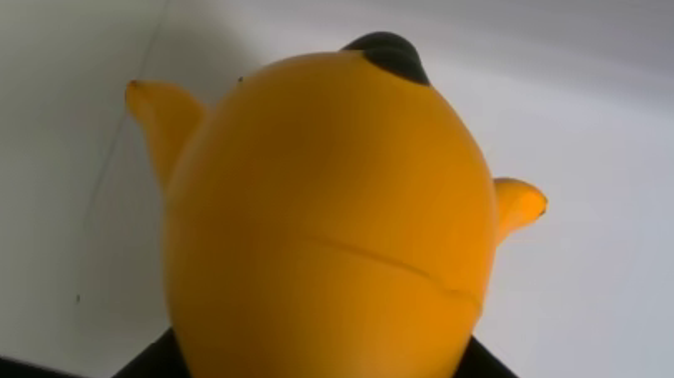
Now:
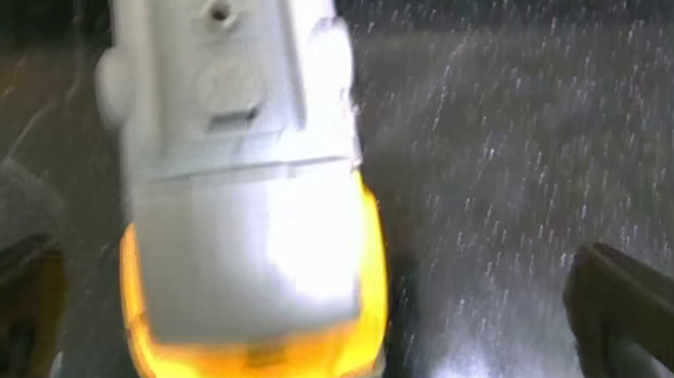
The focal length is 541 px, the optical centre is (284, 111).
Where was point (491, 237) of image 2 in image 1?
out of view
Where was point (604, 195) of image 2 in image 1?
out of view
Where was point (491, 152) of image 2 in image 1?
out of view
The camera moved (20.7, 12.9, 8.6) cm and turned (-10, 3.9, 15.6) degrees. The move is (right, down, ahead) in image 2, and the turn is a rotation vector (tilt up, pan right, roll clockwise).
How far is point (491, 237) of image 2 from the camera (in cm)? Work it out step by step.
Match in image 1: out of view, so can't triangulate
Depth by eye ≈ 16.2 cm
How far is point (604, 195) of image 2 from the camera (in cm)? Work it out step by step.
Match in image 1: out of view, so can't triangulate
Depth by eye ≈ 16.6 cm
